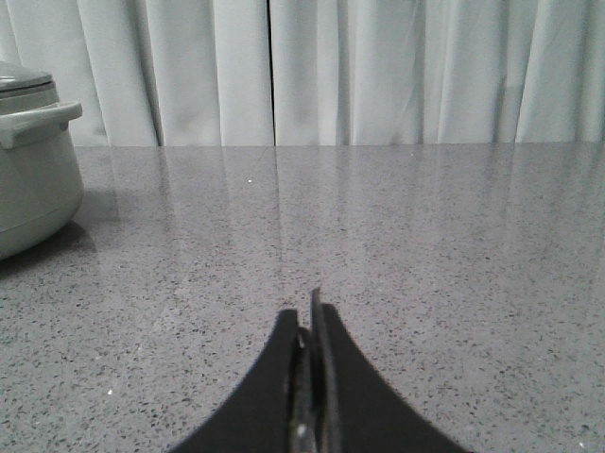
Input: Depth reading at the pot near column 33, row 169?
Output: 37.1 cm.
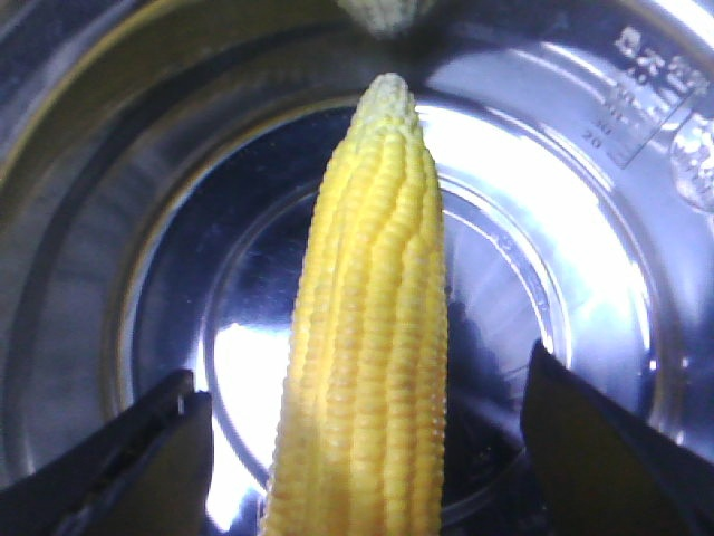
Input: Depth reading at the surface at column 135, row 280?
Output: 19.7 cm.
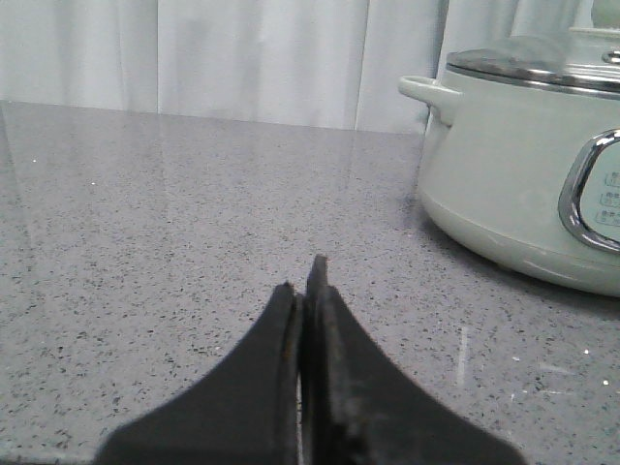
Input: Depth reading at the surface at column 94, row 42?
Output: 71.9 cm.
